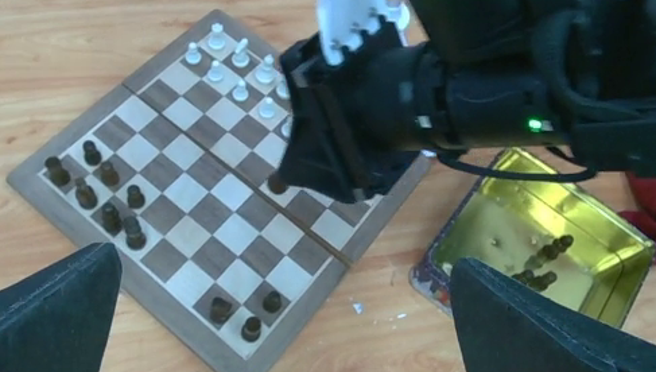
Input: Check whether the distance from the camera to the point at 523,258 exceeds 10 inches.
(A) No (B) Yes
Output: (B)
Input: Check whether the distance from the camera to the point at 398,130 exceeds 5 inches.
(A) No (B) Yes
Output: (B)
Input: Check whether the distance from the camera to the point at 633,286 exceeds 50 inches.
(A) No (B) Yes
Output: (A)
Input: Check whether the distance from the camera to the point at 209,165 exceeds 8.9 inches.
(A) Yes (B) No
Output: (A)
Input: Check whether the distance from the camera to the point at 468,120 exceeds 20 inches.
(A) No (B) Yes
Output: (A)
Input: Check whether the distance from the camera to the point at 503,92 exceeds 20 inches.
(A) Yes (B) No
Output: (B)
